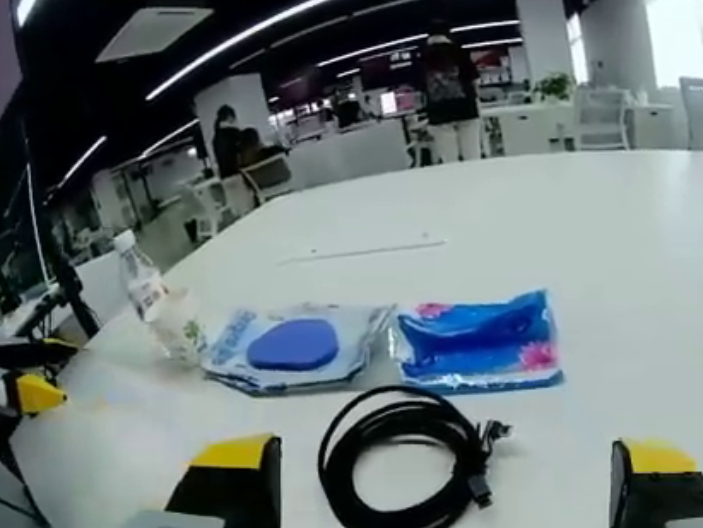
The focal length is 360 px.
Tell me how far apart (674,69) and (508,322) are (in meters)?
4.042

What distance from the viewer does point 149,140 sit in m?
4.940

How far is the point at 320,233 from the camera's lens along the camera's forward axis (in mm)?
735

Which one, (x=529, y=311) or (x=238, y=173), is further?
(x=238, y=173)

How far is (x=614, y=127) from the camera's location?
2211 mm

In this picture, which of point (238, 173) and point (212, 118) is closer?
point (238, 173)

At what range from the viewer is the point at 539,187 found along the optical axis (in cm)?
63.0

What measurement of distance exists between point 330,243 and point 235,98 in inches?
232.08

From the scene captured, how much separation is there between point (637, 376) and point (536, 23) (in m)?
5.810

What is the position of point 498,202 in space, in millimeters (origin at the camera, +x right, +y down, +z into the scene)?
(261, -115, 605)

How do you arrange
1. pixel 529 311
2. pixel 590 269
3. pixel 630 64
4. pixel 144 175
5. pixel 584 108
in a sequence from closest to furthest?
pixel 529 311, pixel 590 269, pixel 584 108, pixel 630 64, pixel 144 175

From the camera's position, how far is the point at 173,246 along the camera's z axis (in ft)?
15.665

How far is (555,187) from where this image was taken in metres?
0.613

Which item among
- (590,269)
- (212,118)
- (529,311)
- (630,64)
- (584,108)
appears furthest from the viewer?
(212,118)

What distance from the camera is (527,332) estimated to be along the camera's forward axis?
0.262m

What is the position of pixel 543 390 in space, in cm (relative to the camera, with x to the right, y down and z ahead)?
(13.6, 9.3, 22.3)

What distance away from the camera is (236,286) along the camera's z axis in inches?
24.00

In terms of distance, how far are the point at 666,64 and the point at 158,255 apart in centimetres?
663.5

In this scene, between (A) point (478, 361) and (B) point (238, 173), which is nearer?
(A) point (478, 361)

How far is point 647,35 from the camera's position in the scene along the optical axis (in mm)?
2411

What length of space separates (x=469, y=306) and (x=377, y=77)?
11.365 feet

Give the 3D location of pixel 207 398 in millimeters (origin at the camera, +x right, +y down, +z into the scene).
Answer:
(-161, 137, 347)

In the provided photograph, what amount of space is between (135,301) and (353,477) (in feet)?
1.193
